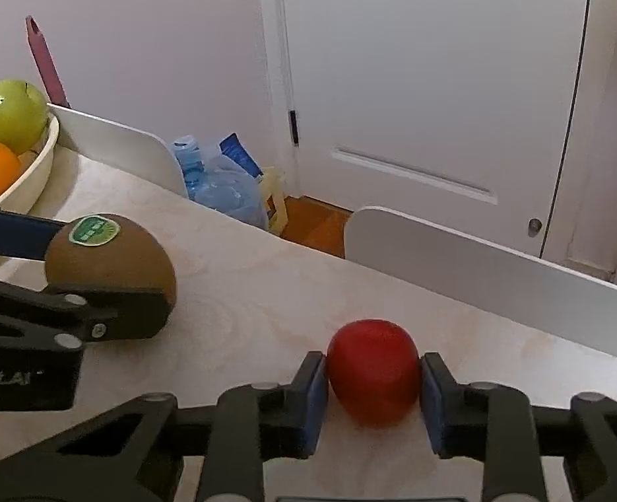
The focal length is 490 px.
the small red fruit at (373, 370) distance from viewpoint ... 12.6 centimetres
the spot at (286, 139) distance from viewpoint ... 141.6 centimetres
the spot at (464, 8) distance from viewpoint ... 88.3 centimetres
the spot at (383, 397) distance from viewpoint ... 12.5 centimetres
the spot at (432, 104) distance from viewpoint ... 107.1 centimetres
the spot at (247, 80) distance from viewpoint ... 124.9 centimetres
